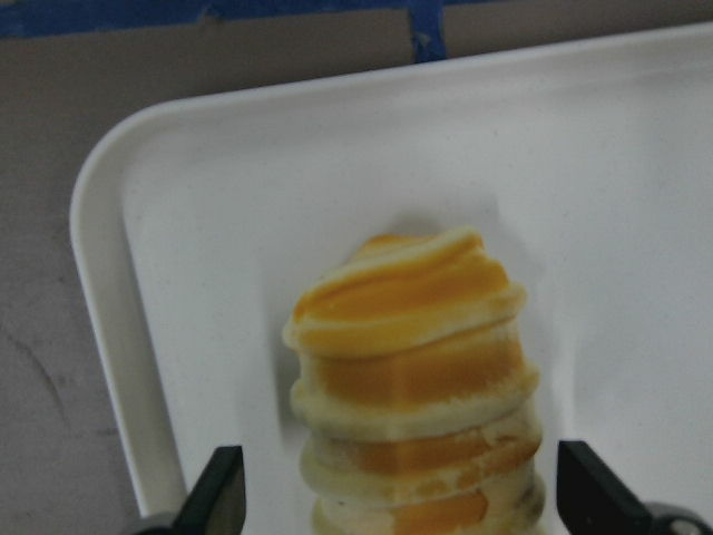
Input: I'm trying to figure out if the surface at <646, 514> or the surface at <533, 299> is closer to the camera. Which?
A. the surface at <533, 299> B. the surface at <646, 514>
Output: B. the surface at <646, 514>
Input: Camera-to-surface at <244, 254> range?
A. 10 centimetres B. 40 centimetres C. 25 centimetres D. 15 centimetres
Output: D. 15 centimetres
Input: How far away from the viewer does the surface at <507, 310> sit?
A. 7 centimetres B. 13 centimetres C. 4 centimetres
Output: B. 13 centimetres
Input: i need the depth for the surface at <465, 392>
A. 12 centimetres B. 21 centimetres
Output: A. 12 centimetres
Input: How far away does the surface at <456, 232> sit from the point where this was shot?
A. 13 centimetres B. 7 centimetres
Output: A. 13 centimetres
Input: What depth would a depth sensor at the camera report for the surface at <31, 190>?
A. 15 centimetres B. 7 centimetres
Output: A. 15 centimetres
